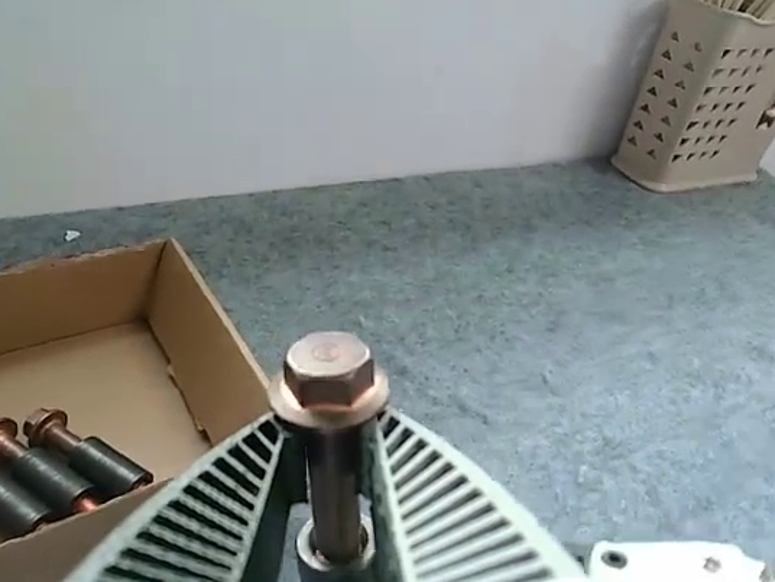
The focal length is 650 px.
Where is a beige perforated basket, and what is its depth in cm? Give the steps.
Pixel: (716, 94)
Edges: (685, 188), (748, 16)
Size in pixels = sqrt((748 - 685)^2 + (188 - 16)^2) = 183 px
Actual size ≈ 14.9 cm
Depth = focal length * actual size / size in pixels = 650 * 14.9 / 183 = 52.9 cm
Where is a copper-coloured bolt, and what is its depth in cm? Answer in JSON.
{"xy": [327, 378], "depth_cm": 11.1}
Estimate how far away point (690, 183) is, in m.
0.603
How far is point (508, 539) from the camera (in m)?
0.089
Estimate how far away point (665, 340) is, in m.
0.431
